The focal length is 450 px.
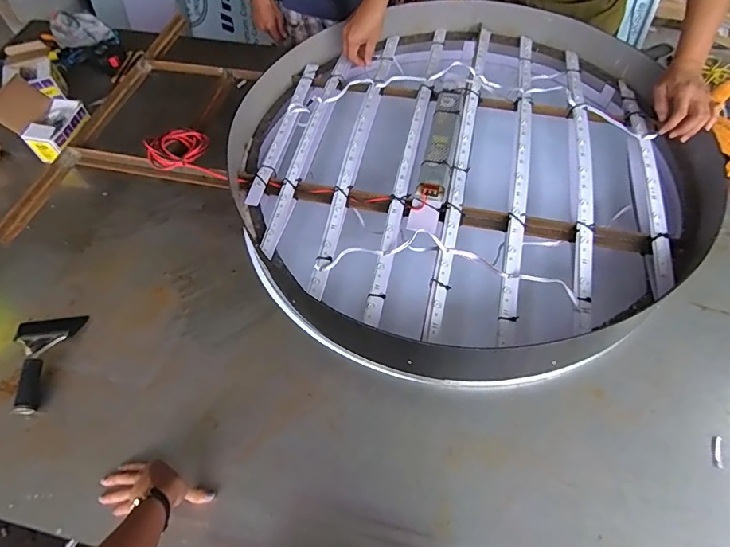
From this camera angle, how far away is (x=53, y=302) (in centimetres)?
87.0

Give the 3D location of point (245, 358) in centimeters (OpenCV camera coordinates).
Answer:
(-20.9, 14.9, 79.1)

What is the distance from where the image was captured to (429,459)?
709mm

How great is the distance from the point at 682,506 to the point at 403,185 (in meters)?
0.664

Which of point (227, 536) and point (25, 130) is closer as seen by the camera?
point (227, 536)

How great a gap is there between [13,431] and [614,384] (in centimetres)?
101.2

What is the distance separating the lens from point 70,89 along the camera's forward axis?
3.923ft

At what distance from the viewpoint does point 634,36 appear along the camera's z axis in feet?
5.939

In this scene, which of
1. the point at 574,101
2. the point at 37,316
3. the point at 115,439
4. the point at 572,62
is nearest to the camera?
the point at 115,439

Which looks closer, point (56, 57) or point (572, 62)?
point (572, 62)

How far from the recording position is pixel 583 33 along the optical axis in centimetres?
106.8

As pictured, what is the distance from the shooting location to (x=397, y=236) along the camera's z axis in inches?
31.82

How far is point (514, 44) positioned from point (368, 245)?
2.300 feet

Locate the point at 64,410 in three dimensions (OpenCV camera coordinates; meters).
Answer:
(-0.511, 0.233, 0.773)

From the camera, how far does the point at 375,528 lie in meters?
0.662

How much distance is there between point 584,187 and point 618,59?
0.432 meters

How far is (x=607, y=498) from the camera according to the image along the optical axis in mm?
659

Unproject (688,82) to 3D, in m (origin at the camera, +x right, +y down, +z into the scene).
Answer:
(0.605, -0.358, 0.842)

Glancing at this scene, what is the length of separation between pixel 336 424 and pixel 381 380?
0.331 ft

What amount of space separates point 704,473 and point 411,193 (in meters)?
0.640

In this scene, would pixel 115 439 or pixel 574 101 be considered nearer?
pixel 115 439

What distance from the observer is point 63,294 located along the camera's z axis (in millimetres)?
876

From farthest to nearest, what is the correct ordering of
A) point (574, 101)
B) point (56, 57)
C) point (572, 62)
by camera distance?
point (56, 57) > point (572, 62) > point (574, 101)
